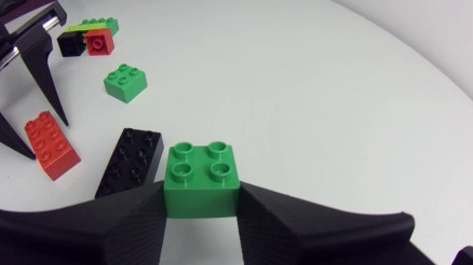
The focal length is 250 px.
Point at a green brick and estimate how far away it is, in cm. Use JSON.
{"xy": [201, 178], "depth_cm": 10.3}
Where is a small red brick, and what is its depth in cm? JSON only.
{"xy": [57, 156], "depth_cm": 16.5}
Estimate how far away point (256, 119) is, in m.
0.22
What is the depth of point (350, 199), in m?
0.16
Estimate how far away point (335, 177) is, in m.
0.18
